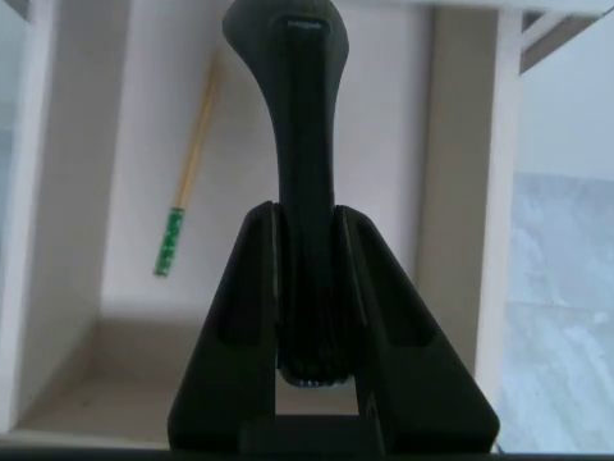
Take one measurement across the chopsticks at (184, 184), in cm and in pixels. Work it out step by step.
Actual span ≈ 25.6 cm
Edges: (161, 275), (220, 53)
Span in pixels = √((220 - 161)² + (275 - 53)²) = 230 px
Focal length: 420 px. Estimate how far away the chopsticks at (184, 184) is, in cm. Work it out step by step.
Depth = focal length · actual span / span in pixels = 420 · 25.6 / 230 = 46.7 cm
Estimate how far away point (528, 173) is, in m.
0.853
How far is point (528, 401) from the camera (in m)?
0.811
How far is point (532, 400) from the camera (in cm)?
81.1
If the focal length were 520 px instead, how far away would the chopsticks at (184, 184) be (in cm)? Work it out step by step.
Depth = focal length · actual span / span in pixels = 520 · 25.6 / 230 = 57.9 cm
